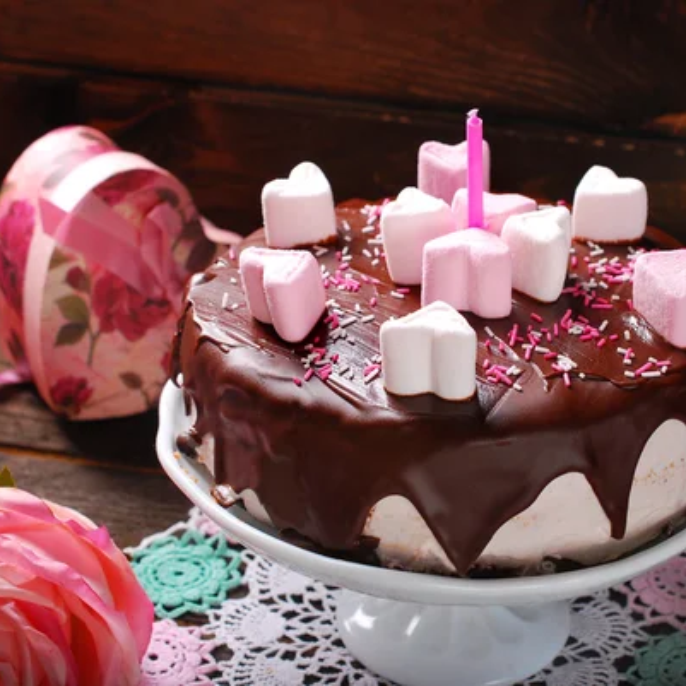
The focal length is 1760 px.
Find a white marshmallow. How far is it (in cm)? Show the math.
Location: (430, 353)
Endpoints: (380, 337), (474, 368)
Apparent span = sqrt((474 - 380)^2 + (368 - 337)^2) = 99 px
Physical span ≈ 3.5 cm
Depth = focal length * physical span / apparent span = 1760 * 3.5 / 99 = 62.2 cm
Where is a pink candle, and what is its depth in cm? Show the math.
Location: (474, 170)
Endpoints: (474, 110), (476, 228)
Apparent span = sqrt((476 - 474)^2 + (228 - 110)^2) = 118 px
Physical span ≈ 4.6 cm
Depth = focal length * physical span / apparent span = 1760 * 4.6 / 118 = 68.6 cm
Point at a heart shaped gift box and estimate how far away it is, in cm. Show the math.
Location: (93, 271)
Endpoints: (86, 127), (96, 418)
Apparent span = sqrt((96 - 86)^2 + (418 - 127)^2) = 291 px
Physical span ≈ 14.1 cm
Depth = focal length * physical span / apparent span = 1760 * 14.1 / 291 = 85.3 cm
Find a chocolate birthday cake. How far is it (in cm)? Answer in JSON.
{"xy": [471, 450], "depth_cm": 62.3}
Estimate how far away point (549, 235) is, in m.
0.68
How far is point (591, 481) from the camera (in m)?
0.64
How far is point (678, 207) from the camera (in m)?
0.95
